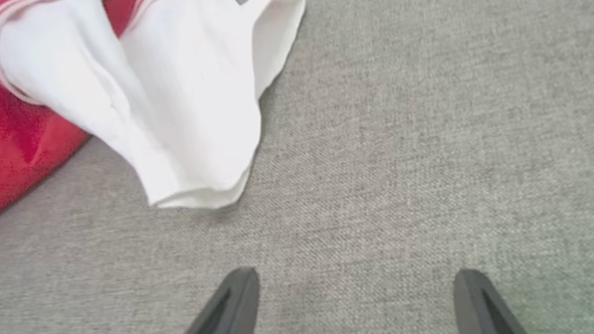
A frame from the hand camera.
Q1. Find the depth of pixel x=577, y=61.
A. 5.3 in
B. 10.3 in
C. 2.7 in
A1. A

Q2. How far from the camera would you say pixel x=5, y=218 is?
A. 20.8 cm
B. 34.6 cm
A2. A

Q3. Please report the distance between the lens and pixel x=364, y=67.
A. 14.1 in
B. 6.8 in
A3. B

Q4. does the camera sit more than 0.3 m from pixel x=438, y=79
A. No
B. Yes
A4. A

